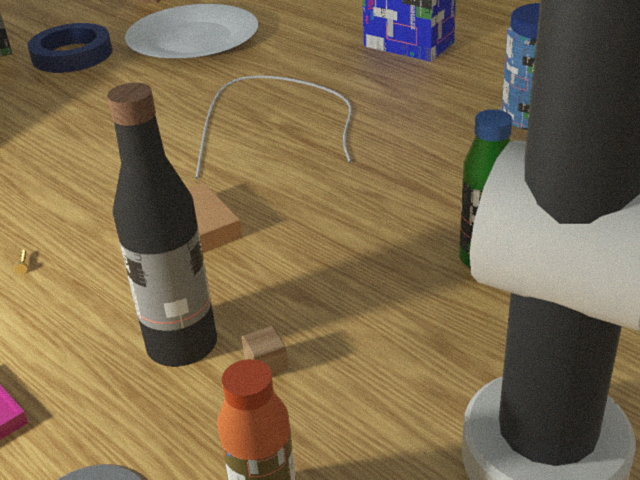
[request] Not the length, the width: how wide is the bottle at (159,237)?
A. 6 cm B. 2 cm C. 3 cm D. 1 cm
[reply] A
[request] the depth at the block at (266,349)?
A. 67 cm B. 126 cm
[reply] A
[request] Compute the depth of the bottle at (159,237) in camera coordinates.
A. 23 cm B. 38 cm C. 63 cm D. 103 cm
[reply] C
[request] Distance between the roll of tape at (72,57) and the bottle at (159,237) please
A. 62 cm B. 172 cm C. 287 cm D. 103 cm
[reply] A
